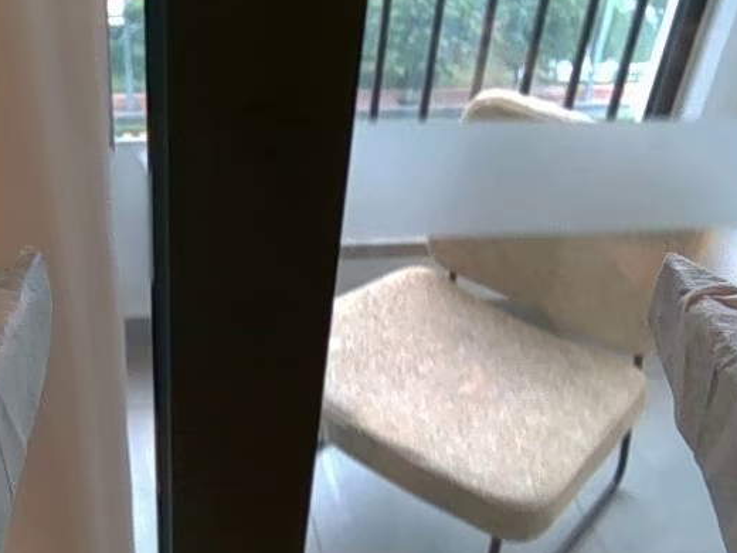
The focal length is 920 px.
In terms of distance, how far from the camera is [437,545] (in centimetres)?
158.7

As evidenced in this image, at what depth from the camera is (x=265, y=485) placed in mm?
493

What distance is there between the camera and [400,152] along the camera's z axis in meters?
0.483

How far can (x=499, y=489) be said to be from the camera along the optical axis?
1288 mm

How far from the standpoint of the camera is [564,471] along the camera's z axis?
132.9 cm

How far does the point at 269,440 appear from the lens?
1.559 feet

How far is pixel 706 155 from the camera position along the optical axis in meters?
0.535

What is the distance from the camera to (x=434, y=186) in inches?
19.28

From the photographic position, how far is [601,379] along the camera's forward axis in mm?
1497
